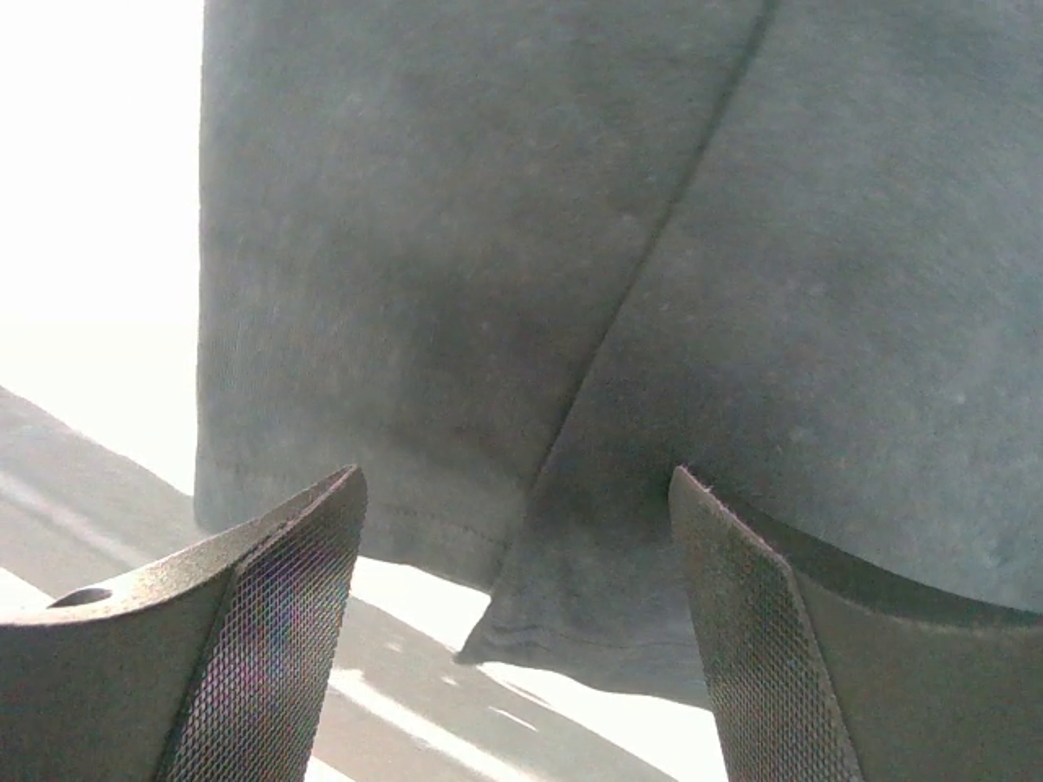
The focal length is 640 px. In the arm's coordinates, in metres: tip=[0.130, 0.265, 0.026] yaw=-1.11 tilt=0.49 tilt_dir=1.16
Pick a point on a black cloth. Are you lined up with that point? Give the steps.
Black cloth: at (541, 256)
Where the gripper would land: (529, 458)
Error right in the image ~ 0.003 m
Error up in the image ~ 0.050 m
Image right, in the arm's axes = (cos(yaw), sin(yaw)) = (cos(-1.11), sin(-1.11)) = (0.445, -0.896)
Image up, in the arm's axes = (-sin(yaw), cos(yaw)) = (0.896, 0.445)
Move = error right * image right + error up * image up = 0.003 * (0.445, -0.896) + 0.050 * (0.896, 0.445) = (0.046, 0.020) m
Goal = tip + move = (0.130, 0.265) + (0.046, 0.020) = (0.176, 0.285) m
Length of the move = sqrt(0.046**2 + 0.020**2) = 0.050 m
Lined up (within 0.02 m)? 0.050 >= 0.02, so no
